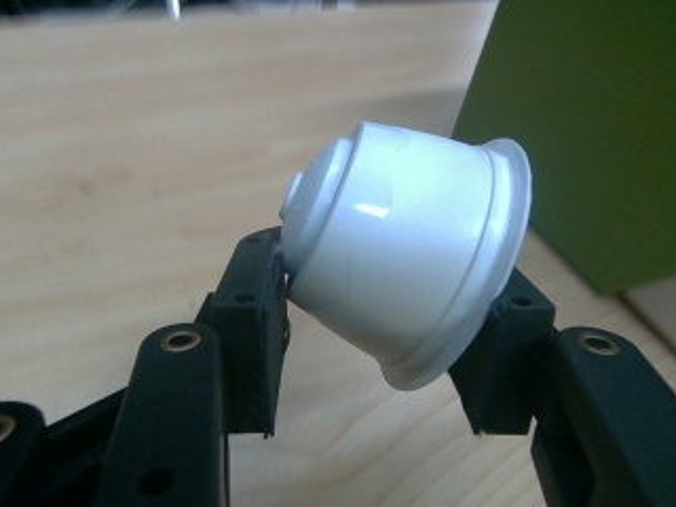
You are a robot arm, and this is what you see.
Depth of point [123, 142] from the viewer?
about 24.0 centimeters
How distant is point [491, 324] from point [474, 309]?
about 0.4 centimeters
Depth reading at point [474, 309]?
about 8.0 centimeters
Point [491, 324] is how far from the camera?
about 8.1 centimeters
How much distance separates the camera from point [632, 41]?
about 16.7 centimeters
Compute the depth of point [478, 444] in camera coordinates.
about 15.4 centimeters
